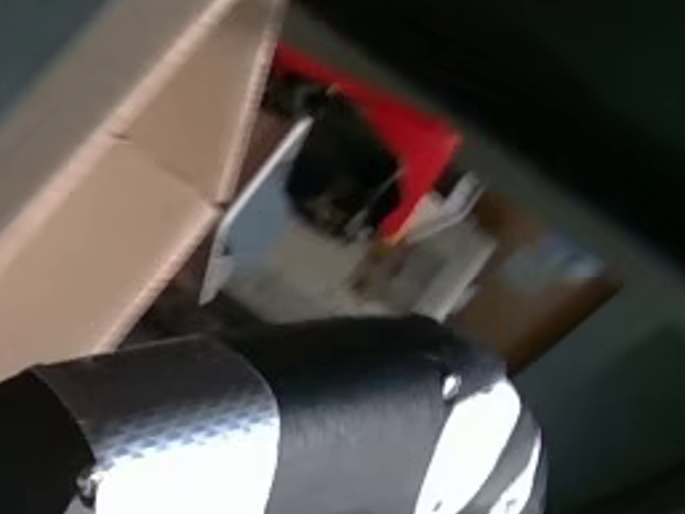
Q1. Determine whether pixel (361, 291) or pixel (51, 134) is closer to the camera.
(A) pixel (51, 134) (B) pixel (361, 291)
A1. (A) pixel (51, 134)

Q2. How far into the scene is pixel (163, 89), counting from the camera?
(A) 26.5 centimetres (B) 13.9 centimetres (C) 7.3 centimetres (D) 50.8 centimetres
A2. (D) 50.8 centimetres

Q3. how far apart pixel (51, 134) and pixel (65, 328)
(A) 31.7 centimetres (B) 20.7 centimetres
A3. (B) 20.7 centimetres

